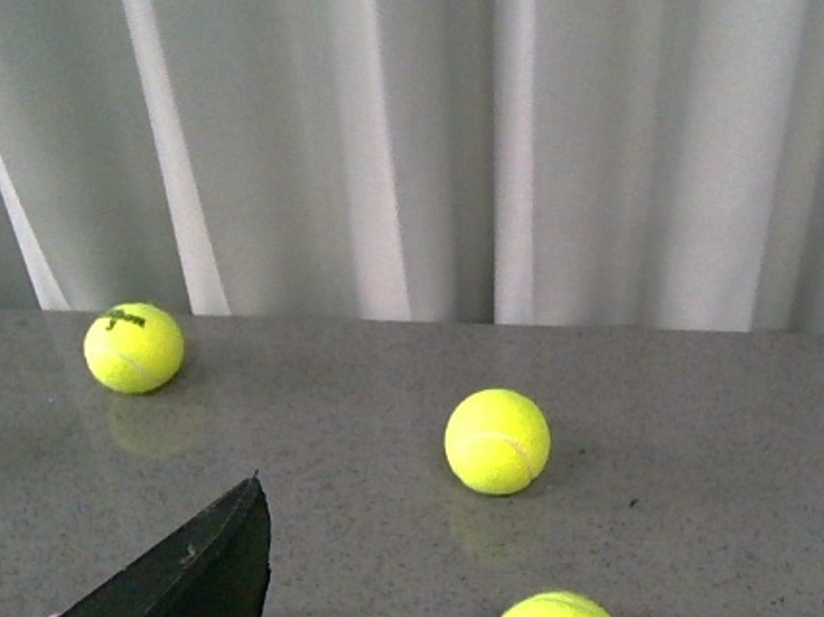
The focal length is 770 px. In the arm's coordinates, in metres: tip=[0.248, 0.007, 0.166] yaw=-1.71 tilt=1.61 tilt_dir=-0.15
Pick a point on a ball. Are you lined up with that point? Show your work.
Ball: pixel (498, 440)
Spot straight below the gripper: below the image
Error right in the image ≈ -0.023 m
Error up in the image ≈ 0.310 m
Image right, in the arm's axes = (cos(yaw), sin(yaw)) = (cos(-1.71), sin(-1.71)) = (-0.139, -0.990)
Image up, in the arm's axes = (-sin(yaw), cos(yaw)) = (0.990, -0.139)
Move = error right × image right + error up × image up = -0.023 × (-0.139, -0.990) + 0.310 × (0.990, -0.139) = (0.310, -0.020) m
Goal = tip + move = (0.248, 0.007) + (0.310, -0.020) = (0.558, -0.013) m
Length of the move = √(0.310² + (-0.020)²) = 0.311 m
Lined up (within 0.02 m)? 0.311 ≥ 0.02, so no
